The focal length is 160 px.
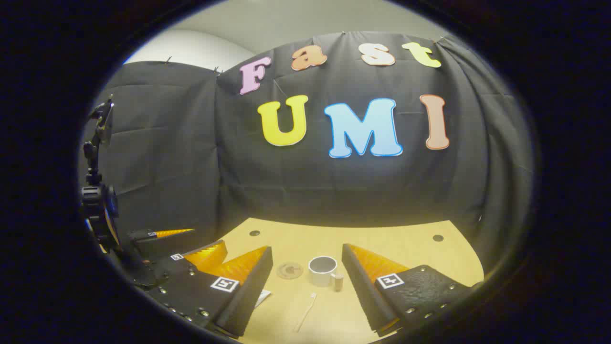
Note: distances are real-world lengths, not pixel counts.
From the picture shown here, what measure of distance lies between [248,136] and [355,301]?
0.93m

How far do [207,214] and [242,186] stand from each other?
1.104 ft

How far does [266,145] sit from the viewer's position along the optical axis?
30.88 inches

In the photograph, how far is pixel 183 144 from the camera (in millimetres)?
777

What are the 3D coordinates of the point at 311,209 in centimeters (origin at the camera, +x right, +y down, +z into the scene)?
(5.6, 13.5, 80.9)

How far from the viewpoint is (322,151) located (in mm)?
671

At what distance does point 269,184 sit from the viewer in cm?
86.5

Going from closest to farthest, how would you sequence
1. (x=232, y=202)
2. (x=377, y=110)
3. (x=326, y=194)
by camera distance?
(x=377, y=110), (x=326, y=194), (x=232, y=202)

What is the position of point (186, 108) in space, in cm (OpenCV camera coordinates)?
(-78.9, -61.1, 73.4)

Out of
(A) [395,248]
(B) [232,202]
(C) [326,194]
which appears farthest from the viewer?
(B) [232,202]

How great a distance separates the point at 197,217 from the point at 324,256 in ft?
2.98

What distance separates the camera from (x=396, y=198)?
605mm

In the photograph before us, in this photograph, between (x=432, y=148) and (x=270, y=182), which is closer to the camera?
(x=432, y=148)

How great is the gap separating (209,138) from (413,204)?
4.148 feet

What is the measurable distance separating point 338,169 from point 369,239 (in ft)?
1.17

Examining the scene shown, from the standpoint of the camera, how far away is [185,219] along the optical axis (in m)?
0.80

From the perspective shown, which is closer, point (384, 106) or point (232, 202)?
point (384, 106)

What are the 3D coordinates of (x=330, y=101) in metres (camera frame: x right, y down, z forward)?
(0.124, -0.411, 0.567)

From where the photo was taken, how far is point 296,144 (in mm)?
711

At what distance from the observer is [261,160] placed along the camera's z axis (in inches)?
32.61

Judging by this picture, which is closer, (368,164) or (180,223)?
(368,164)

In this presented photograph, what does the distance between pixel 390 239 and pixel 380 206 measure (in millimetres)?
207

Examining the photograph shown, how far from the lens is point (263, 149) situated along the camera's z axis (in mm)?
800
